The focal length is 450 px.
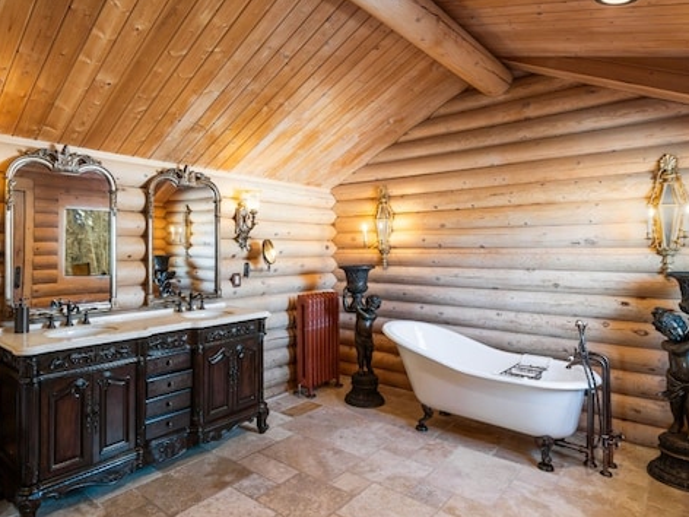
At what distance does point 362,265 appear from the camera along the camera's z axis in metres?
5.03

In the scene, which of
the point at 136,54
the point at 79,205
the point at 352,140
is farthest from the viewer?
the point at 352,140

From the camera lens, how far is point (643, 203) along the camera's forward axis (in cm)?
382

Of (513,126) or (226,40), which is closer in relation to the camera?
(226,40)

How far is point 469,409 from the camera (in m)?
3.73

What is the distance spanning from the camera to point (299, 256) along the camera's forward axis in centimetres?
519

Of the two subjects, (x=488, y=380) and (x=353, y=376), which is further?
(x=353, y=376)

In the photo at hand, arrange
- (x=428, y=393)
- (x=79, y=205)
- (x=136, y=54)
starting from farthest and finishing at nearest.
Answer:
1. (x=428, y=393)
2. (x=79, y=205)
3. (x=136, y=54)

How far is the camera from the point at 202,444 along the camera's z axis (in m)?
3.56

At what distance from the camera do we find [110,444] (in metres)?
2.79

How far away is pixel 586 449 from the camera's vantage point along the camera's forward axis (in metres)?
3.58

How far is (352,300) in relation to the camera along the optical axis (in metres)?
4.79

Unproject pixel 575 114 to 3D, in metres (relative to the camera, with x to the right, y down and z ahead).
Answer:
(1.94, -1.22, 4.10)

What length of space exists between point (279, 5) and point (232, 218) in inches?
84.3

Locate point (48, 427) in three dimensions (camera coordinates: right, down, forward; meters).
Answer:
(-1.74, 0.99, 2.50)

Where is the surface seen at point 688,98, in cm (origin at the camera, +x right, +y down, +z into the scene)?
(227, -107, 330)

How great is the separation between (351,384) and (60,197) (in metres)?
3.55

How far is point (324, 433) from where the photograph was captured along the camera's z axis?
12.9 feet

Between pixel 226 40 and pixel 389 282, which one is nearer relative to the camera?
pixel 226 40

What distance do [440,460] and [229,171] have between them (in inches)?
123

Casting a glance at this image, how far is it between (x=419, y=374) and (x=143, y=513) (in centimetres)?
233

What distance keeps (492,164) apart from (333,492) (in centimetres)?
325

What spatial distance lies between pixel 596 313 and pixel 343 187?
291 centimetres
